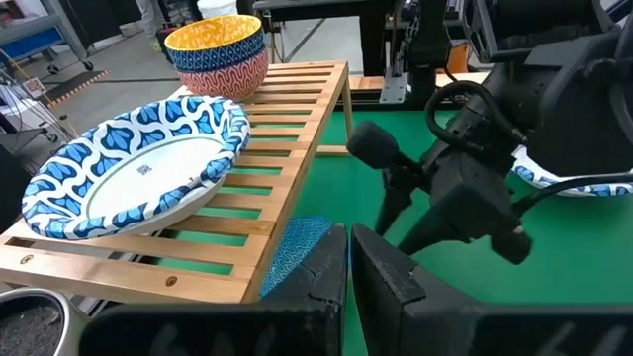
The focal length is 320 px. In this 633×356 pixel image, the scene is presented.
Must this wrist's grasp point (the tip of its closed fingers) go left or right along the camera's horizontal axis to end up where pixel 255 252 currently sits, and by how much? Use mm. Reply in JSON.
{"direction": "left", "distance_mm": 57}

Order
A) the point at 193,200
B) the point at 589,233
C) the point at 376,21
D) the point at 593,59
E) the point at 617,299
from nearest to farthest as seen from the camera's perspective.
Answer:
the point at 593,59 → the point at 193,200 → the point at 617,299 → the point at 589,233 → the point at 376,21

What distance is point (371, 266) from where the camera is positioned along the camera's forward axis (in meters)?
0.076

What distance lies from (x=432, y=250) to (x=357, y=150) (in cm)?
21.8

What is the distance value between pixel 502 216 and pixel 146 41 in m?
5.914

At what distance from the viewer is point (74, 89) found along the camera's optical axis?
3.554 metres

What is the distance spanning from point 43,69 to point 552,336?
17.678ft

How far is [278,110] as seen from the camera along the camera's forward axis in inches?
15.55

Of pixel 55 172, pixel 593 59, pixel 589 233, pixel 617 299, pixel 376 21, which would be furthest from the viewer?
pixel 376 21

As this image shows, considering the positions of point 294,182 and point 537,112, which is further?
point 294,182

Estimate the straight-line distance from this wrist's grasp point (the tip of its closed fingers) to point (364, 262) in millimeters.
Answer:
27

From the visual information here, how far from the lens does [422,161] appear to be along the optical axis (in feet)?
0.963

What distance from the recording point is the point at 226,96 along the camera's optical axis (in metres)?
0.392

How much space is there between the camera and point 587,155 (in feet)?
0.591

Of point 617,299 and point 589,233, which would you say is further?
point 589,233

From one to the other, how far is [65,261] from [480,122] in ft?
1.114

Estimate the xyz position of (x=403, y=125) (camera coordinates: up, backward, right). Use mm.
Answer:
(114, -656, 170)

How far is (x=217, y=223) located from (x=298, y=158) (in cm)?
9.9

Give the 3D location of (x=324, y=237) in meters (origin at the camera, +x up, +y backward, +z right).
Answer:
(-0.017, -0.094, 0.001)

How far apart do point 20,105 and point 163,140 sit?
11.496 ft

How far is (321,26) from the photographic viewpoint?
393.6 cm

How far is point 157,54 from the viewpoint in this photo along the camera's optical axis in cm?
428.6

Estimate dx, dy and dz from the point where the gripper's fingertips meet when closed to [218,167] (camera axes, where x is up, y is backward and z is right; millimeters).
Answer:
(28, -119, -83)

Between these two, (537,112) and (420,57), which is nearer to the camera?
(537,112)

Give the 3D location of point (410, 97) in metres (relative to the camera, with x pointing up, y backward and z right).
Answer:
(0.178, -0.685, 0.195)

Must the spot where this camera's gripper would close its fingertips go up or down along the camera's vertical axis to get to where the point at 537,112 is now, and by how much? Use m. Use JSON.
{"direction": "up", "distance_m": 0.058}

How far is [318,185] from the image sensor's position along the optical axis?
1.796 feet
